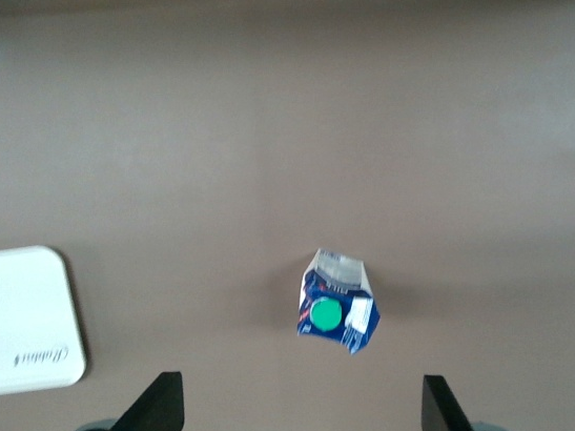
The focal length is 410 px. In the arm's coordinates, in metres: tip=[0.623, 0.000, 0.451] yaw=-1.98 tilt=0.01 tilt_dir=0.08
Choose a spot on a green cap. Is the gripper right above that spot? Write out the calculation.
Green cap: at (325, 311)
Going straight down, the gripper lands at: (325, 245)
Error right in the picture ≈ 0.002 m
Error up in the picture ≈ -0.047 m
Picture right, in the arm's axes = (cos(yaw), sin(yaw)) = (cos(-1.98), sin(-1.98)) = (-0.398, -0.917)
Picture up, in the arm's axes = (-sin(yaw), cos(yaw)) = (0.917, -0.398)
Move = error right × picture right + error up × picture up = 0.002 × (-0.398, -0.917) + (-0.047) × (0.917, -0.398) = (-0.044, 0.017) m
New position = tip + move = (0.623, 0.000) + (-0.044, 0.017) = (0.579, 0.017) m
Distance to move = √((-0.044)² + 0.017²) = 0.047 m
Lined up (within 0.02 m)? 0.047 ≥ 0.02, so no
